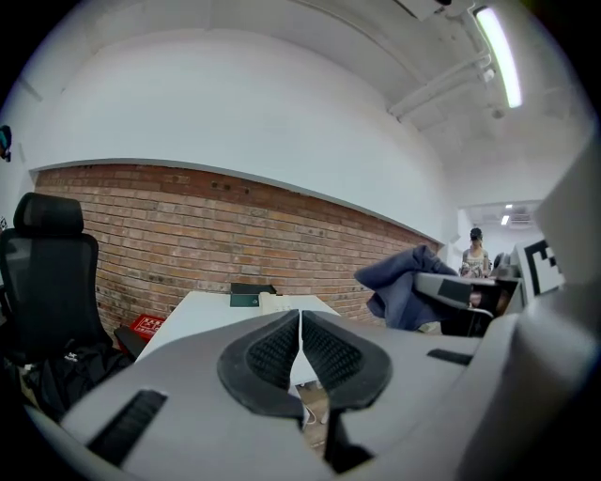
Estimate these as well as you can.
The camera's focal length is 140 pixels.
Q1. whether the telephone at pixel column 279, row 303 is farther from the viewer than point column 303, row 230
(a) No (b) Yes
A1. a

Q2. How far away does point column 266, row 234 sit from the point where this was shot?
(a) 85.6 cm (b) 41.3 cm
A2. a

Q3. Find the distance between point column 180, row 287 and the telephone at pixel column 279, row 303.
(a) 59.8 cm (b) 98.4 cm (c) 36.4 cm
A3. a

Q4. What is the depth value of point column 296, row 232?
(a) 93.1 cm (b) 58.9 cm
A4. a

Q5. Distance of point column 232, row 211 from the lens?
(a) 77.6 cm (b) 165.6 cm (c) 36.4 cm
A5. a

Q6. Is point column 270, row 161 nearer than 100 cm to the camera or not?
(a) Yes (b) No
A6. a

